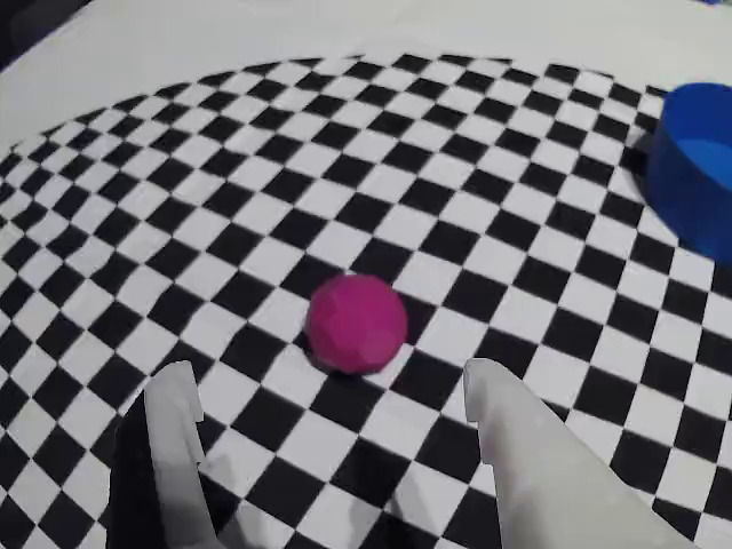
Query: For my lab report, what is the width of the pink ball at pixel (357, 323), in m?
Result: Close to 0.034 m.
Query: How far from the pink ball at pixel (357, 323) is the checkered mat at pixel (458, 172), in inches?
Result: Approximately 4.6 in.
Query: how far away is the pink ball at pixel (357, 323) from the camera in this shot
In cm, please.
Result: I'd say 19.7 cm.
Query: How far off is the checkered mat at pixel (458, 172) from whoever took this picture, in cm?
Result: The camera is 28.7 cm from the checkered mat at pixel (458, 172).
